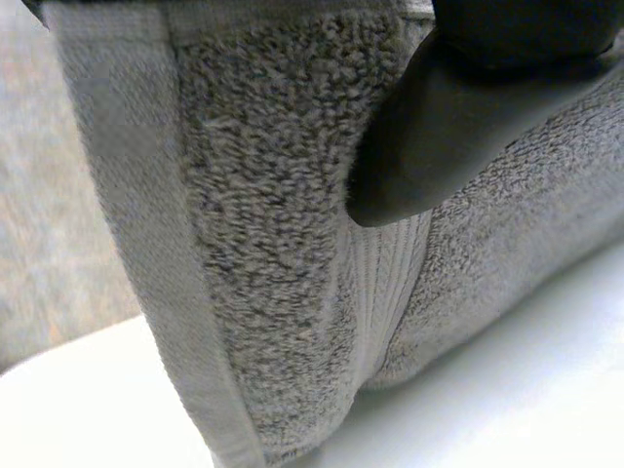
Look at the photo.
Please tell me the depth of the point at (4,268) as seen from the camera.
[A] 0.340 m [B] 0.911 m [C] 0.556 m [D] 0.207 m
C
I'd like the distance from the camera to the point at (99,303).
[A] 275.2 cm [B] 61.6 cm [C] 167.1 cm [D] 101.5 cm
B
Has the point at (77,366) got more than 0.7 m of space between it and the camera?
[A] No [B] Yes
A
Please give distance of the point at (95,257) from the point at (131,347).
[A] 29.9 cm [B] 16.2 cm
B
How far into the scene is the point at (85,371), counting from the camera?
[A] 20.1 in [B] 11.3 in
A
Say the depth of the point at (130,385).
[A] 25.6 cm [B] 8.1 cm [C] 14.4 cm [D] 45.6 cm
D
